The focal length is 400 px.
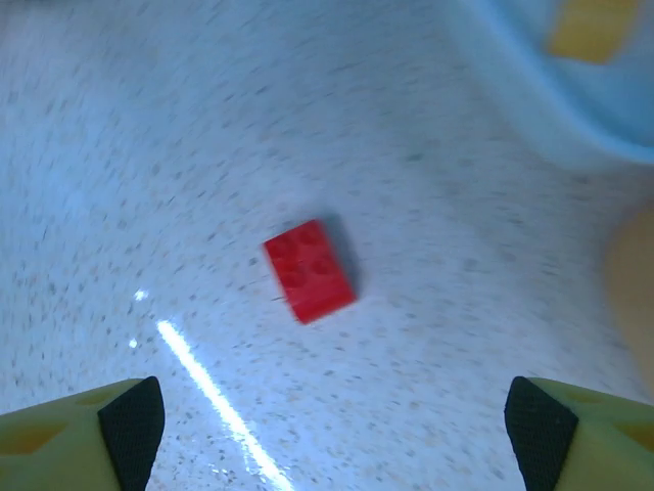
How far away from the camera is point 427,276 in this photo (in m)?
0.211

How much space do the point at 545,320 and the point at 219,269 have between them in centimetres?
17.5

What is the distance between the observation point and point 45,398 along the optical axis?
231mm

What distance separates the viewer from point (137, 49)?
0.236 meters

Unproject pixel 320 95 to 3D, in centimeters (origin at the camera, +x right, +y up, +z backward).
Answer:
(-0.5, 8.6, -22.2)

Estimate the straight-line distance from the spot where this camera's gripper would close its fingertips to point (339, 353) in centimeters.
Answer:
12.3

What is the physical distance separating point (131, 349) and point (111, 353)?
0.040 feet

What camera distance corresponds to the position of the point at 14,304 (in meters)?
0.236

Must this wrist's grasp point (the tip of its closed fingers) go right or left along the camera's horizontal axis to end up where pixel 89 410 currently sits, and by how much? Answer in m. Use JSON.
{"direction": "left", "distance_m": 0.045}

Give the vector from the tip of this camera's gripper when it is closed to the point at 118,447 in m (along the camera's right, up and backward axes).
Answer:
(-0.041, -0.003, 0.018)

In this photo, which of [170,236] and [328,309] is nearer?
[328,309]

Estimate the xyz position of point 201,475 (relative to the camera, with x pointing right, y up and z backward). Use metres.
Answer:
(-0.070, -0.124, -0.218)

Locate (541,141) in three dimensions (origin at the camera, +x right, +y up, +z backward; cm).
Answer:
(10.1, 5.1, -18.8)

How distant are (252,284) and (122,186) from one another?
0.098 metres

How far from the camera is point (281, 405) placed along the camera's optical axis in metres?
0.216

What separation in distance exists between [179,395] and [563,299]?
212 mm

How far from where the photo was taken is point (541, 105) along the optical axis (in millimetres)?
156

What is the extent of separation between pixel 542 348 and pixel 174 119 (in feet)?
0.777

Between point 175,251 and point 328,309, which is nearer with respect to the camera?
point 328,309

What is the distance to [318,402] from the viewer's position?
0.701ft

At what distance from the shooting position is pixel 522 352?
20.4 cm

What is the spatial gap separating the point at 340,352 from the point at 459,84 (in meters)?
0.157

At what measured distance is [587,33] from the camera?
0.191 meters

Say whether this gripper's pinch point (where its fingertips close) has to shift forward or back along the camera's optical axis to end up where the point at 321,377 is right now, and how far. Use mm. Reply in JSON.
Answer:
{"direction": "forward", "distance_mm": 121}

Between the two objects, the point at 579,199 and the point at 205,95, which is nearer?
the point at 579,199
